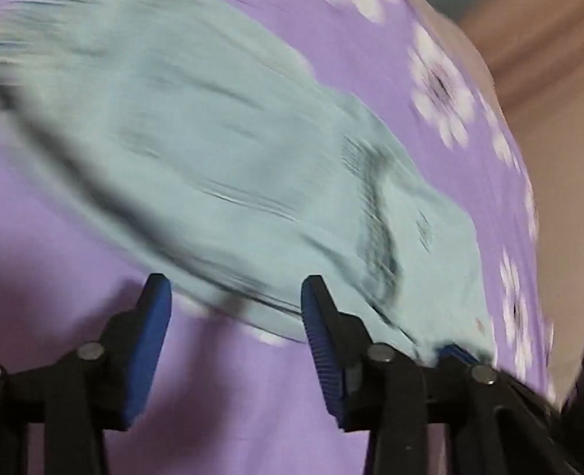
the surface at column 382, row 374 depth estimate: 8 cm
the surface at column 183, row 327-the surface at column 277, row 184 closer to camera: the surface at column 183, row 327
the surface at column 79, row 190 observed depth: 11 cm
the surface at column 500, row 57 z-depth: 115 cm
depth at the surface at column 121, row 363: 7 cm
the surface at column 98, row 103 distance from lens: 12 cm
